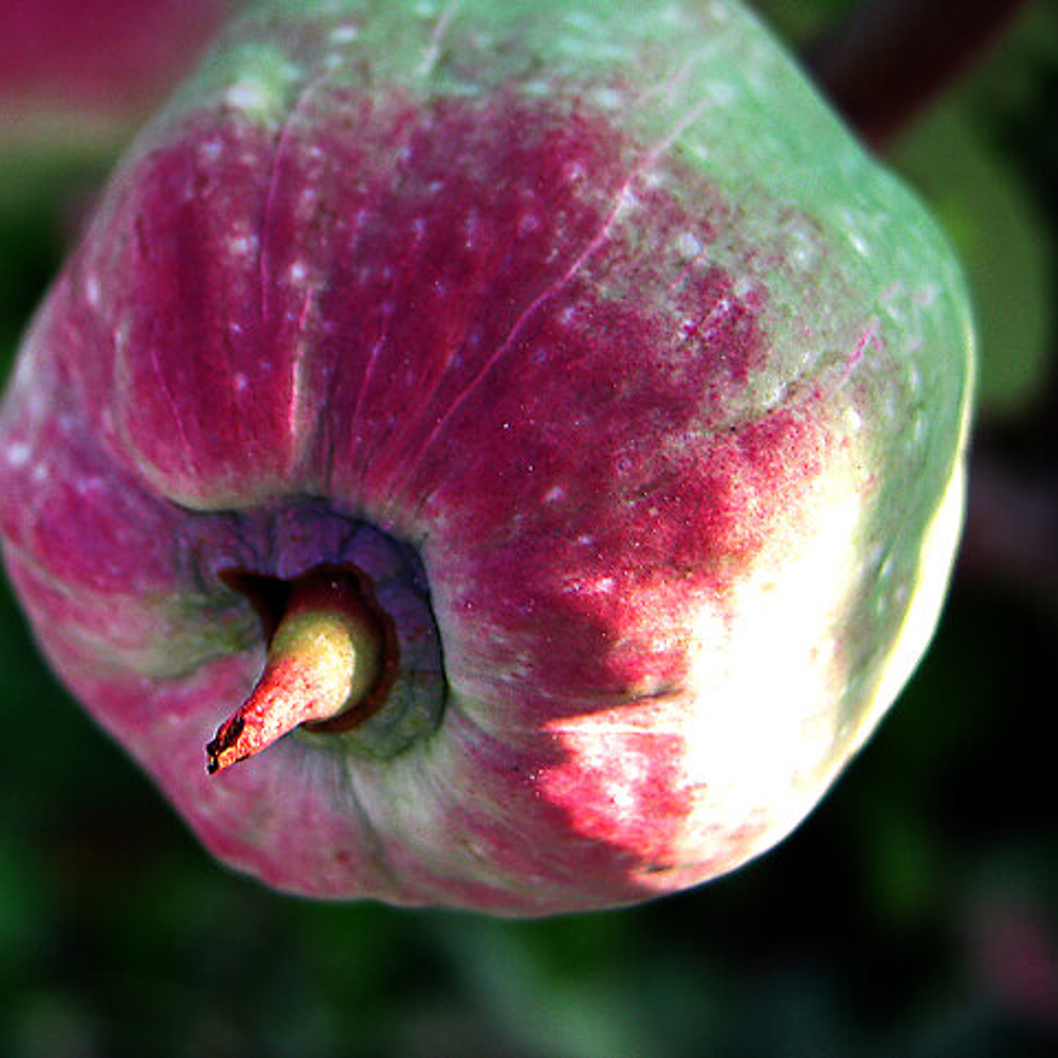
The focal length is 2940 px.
Input: Can I get the width of the pink blushed fruit located at (493, 436)? Report lengths in metres.
Output: Around 0.05 m, I'd say.
